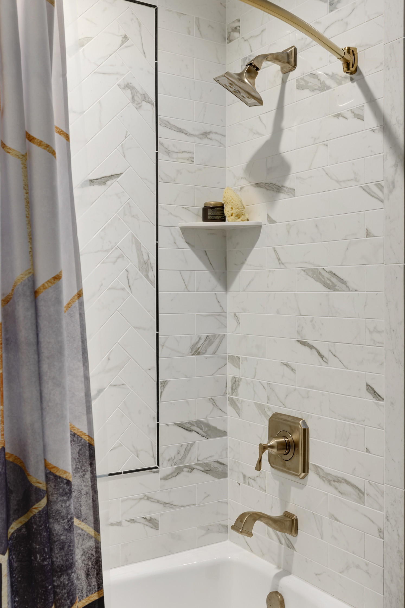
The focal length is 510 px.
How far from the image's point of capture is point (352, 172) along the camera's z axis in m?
1.55

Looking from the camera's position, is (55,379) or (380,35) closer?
(55,379)

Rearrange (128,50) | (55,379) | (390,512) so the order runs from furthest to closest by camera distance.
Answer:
1. (128,50)
2. (390,512)
3. (55,379)

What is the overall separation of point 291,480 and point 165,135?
4.44 feet

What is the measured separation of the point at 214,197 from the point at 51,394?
56.1 inches

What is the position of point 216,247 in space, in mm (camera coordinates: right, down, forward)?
(58, -232, 2085)

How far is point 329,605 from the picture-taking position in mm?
1582

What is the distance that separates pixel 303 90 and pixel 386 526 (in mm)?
1400

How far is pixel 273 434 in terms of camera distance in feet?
6.04

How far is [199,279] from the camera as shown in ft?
6.69

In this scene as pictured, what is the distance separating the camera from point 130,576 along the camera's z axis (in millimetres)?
1802

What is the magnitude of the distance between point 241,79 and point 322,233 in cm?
55

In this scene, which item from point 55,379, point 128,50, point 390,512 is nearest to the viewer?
point 55,379

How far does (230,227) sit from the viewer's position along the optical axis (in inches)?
78.0

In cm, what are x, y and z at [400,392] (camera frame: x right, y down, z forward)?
(55, 25, 142)

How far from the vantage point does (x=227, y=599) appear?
1.91 metres

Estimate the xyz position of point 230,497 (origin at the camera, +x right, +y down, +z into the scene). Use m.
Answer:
(0.11, 0.80, 2.10)

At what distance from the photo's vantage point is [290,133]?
70.6 inches

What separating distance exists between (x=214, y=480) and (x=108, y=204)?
1.17 m

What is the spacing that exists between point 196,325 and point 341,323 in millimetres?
631

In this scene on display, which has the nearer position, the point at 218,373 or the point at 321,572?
the point at 321,572

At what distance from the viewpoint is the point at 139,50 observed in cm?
187

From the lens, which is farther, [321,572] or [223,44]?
[223,44]
